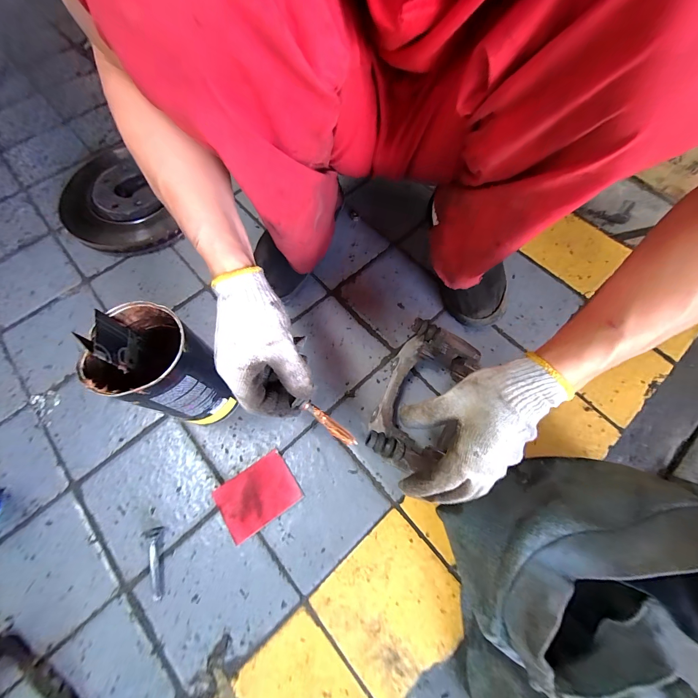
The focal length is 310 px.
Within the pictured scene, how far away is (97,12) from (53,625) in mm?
581

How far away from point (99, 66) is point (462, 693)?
0.746 m

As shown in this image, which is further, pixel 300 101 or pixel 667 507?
pixel 667 507

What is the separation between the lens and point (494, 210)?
33.0 cm

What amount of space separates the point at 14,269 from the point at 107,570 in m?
0.549

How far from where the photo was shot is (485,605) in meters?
0.328

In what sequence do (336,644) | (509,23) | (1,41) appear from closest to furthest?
(509,23), (336,644), (1,41)

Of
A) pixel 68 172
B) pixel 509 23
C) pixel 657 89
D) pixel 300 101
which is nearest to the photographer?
pixel 657 89

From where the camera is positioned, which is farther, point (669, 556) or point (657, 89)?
point (669, 556)

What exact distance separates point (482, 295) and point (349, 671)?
505 mm

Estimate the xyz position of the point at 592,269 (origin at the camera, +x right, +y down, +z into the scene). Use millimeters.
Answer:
(432, -140, 549)

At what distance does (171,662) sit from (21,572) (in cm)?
22.1

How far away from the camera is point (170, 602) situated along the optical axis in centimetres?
37.1

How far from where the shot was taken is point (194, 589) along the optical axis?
0.376 m

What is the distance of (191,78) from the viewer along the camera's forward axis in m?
0.179

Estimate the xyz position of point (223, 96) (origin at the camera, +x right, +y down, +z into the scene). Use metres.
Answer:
(-0.079, -0.160, 0.196)

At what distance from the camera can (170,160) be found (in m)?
0.299

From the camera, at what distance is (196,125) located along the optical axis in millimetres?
209

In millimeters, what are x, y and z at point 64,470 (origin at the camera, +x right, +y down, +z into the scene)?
(-395, 169, 430)

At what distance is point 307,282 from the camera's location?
0.538 m

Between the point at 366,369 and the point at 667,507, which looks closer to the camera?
the point at 667,507

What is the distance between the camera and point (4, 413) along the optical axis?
0.464m

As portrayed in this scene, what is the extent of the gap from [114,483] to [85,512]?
4.5 cm
